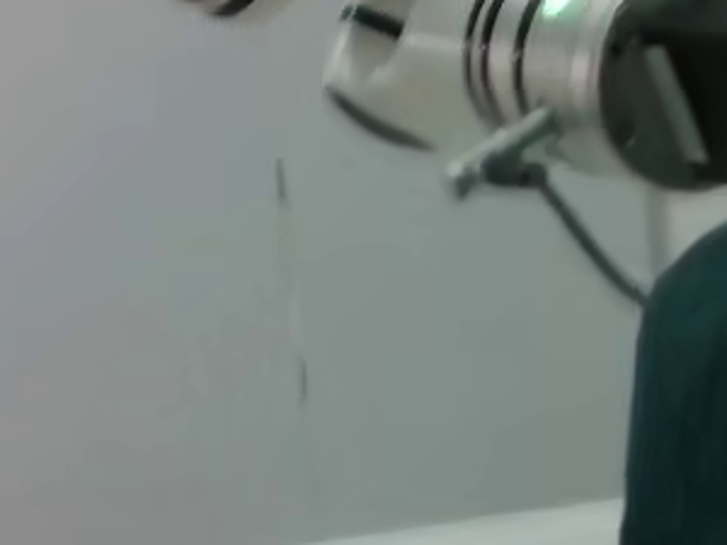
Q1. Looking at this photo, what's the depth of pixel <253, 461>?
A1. About 1.461m

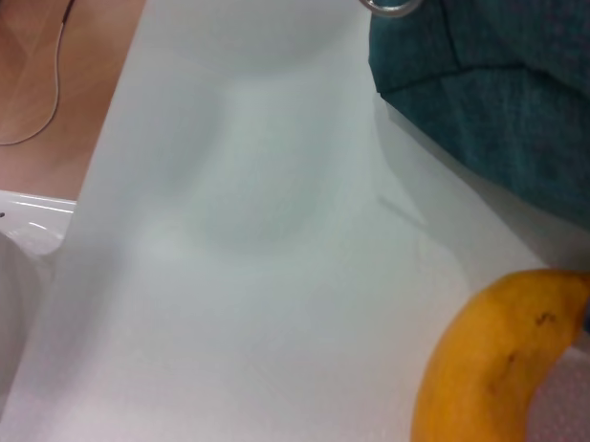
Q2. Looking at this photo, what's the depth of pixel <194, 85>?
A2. About 0.286m

